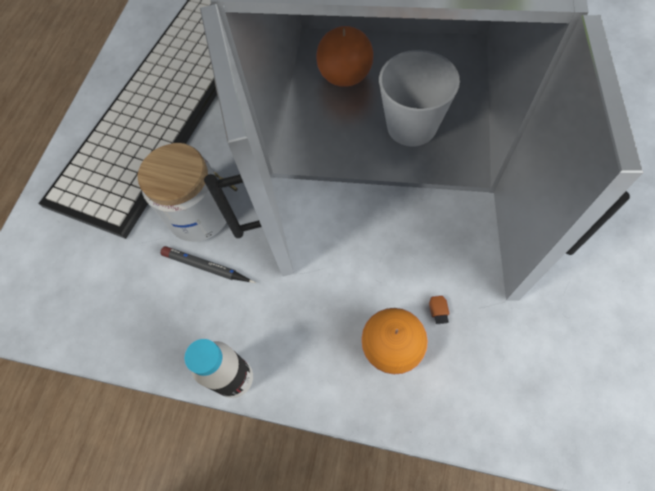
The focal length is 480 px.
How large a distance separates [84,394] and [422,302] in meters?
1.044

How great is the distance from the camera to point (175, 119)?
2.129ft

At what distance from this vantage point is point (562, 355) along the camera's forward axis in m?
0.505

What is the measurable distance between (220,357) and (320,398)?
0.137m

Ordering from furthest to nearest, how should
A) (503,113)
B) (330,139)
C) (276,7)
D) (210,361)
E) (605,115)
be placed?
(330,139) → (503,113) → (210,361) → (276,7) → (605,115)

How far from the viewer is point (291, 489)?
1.099 meters

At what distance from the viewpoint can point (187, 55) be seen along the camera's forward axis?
27.48 inches

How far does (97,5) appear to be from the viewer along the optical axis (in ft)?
6.017

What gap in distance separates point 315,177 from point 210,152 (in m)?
0.152

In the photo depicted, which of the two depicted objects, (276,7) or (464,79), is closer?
(276,7)

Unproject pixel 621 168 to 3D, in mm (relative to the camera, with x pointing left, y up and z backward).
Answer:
(-183, 48, -299)

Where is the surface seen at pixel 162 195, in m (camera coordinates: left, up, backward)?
(0.172, 0.052, -0.498)

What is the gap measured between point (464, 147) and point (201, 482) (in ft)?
3.180

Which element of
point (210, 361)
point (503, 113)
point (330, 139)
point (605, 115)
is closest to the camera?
point (605, 115)

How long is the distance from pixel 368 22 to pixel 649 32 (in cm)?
40.3

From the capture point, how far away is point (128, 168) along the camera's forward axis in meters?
0.623

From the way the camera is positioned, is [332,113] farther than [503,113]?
Yes

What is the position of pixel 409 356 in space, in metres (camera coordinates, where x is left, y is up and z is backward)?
(-0.079, -0.107, -0.462)

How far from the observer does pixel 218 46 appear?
364 mm

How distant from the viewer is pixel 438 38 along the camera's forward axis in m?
0.691

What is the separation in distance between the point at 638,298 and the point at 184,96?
0.618 meters

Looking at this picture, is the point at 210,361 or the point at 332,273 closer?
the point at 210,361

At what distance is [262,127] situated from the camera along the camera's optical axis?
539 millimetres
